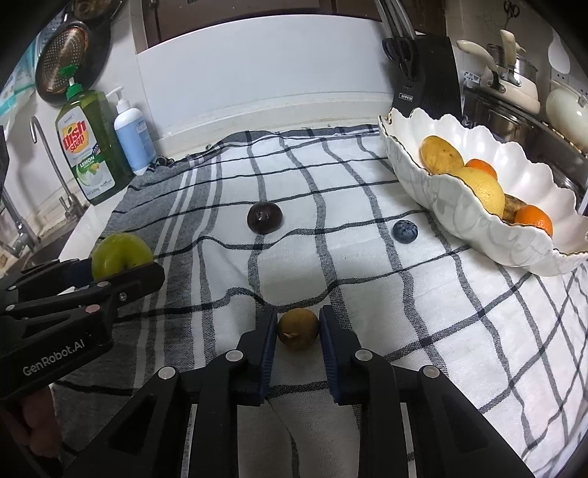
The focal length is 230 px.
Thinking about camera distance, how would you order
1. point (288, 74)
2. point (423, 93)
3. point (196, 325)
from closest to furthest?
point (196, 325) → point (423, 93) → point (288, 74)

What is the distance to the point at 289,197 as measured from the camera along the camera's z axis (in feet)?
0.74

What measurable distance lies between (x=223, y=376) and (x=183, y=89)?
474 millimetres

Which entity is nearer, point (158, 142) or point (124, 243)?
point (124, 243)

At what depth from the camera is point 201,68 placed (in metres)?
0.29

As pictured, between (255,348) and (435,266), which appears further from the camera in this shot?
(435,266)

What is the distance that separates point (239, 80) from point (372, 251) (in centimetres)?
40.3

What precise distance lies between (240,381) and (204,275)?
0.11m

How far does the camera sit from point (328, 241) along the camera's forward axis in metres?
0.18

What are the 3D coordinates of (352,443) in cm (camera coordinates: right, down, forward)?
(2.8, 9.7, 8.3)

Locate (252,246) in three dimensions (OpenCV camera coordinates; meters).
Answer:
(-0.037, -0.006, 0.183)

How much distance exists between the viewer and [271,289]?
153 millimetres

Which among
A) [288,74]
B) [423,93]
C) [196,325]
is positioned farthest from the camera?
[288,74]

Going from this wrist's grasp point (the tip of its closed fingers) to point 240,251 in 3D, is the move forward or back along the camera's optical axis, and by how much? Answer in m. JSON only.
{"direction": "forward", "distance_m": 0.050}

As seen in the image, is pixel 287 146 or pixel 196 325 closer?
pixel 196 325

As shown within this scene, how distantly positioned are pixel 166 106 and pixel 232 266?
15.59 inches

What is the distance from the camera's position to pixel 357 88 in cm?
38.5

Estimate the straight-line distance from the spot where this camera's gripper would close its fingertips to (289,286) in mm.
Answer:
29

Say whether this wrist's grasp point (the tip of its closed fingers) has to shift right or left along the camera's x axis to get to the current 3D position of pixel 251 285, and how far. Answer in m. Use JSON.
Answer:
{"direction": "left", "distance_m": 0.033}

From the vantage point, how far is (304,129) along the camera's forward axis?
1.168ft

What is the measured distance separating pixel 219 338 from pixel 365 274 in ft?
0.35

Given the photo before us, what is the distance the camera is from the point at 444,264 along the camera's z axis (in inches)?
5.95

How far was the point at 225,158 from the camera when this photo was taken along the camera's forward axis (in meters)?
0.32

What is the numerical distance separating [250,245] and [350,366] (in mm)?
132

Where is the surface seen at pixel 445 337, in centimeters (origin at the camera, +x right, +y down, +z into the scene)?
(9.4, 5.3, 11.4)

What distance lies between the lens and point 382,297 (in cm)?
14.1

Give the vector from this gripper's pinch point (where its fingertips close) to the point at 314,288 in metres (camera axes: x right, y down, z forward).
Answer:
(0.011, -0.013, 0.022)
